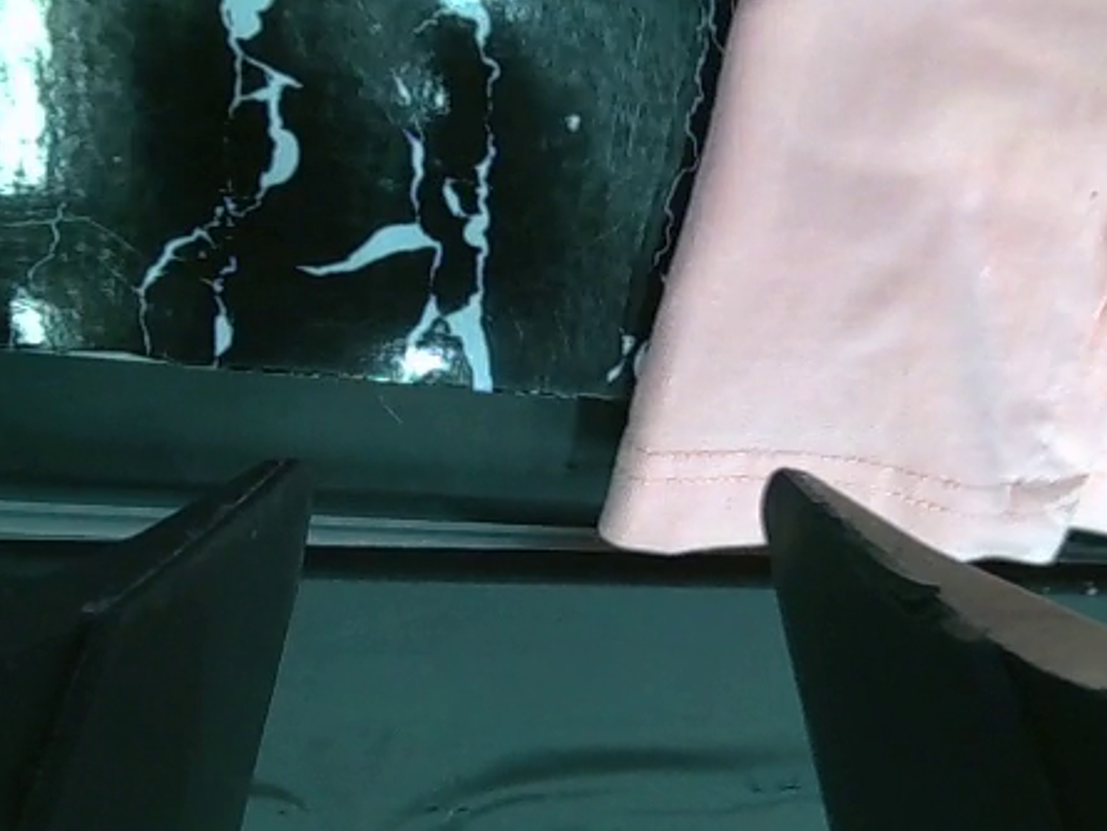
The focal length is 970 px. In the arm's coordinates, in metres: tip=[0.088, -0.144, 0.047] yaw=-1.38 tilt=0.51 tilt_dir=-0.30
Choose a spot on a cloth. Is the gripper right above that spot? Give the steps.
Cloth: pixel (1003, 277)
Going straight down, the gripper lands at: (481, 392)
Offset right in the picture ≈ 0.105 m
Offset up in the picture ≈ 0.020 m
Picture right, in the arm's axes = (cos(yaw), sin(yaw)) = (cos(-1.38), sin(-1.38)) = (0.190, -0.982)
Picture up, in the arm's axes = (-sin(yaw), cos(yaw)) = (0.982, 0.190)
Move = offset right × picture right + offset up × picture up = 0.105 × (0.190, -0.982) + 0.020 × (0.982, 0.190) = (0.040, -0.099) m
Target = tip + move = (0.088, -0.144) + (0.040, -0.099) = (0.128, -0.243) m
Distance to move = √(0.040² + (-0.099)²) = 0.107 m
Lined up (within 0.02 m)? 0.107 ≥ 0.02, so no
